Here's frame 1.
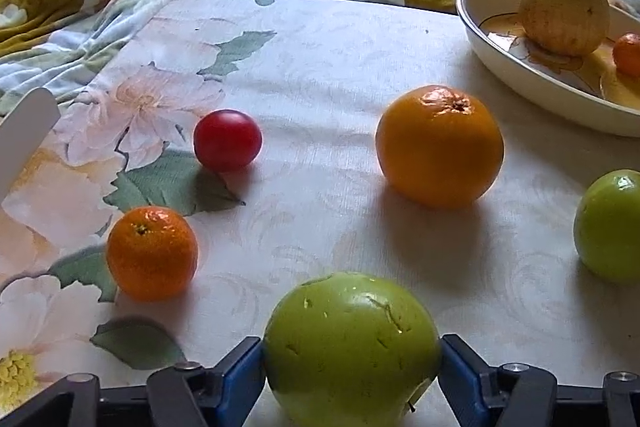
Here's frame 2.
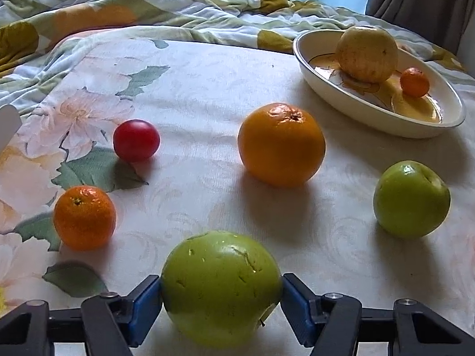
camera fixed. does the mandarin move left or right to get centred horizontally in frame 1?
right
